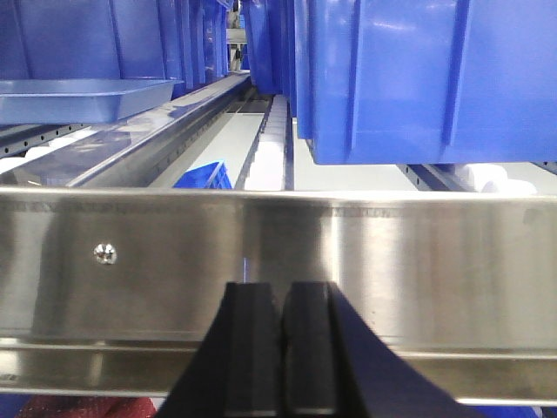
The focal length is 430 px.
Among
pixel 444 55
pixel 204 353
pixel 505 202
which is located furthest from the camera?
pixel 444 55

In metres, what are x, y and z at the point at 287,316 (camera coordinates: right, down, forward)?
(0.002, 0.027, 0.094)

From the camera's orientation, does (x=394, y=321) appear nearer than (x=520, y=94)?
Yes

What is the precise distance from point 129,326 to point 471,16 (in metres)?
0.252

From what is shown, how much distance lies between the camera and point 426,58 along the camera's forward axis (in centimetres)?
27.3

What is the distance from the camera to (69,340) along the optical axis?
189 millimetres

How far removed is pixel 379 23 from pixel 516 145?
12.5cm

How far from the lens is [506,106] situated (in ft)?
0.923

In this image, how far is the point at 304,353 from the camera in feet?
0.270

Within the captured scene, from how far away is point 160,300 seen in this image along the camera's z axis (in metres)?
0.183

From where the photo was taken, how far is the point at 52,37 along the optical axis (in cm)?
60.2

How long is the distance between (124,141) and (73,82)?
1.143 ft

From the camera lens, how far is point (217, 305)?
0.189m

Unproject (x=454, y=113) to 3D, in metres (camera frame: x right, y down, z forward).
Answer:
(0.115, -0.053, 0.281)

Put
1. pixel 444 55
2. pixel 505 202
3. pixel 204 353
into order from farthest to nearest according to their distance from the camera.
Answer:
1. pixel 444 55
2. pixel 505 202
3. pixel 204 353

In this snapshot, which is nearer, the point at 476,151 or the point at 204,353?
the point at 204,353

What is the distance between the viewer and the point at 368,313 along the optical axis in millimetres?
190

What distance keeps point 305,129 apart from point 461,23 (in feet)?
0.397

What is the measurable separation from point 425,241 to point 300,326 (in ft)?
0.347

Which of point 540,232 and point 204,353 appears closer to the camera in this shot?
point 204,353

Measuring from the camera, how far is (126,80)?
0.597 m

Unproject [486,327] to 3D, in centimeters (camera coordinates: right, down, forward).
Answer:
(9.0, 5.8, 18.7)

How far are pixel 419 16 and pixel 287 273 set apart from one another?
0.597 feet
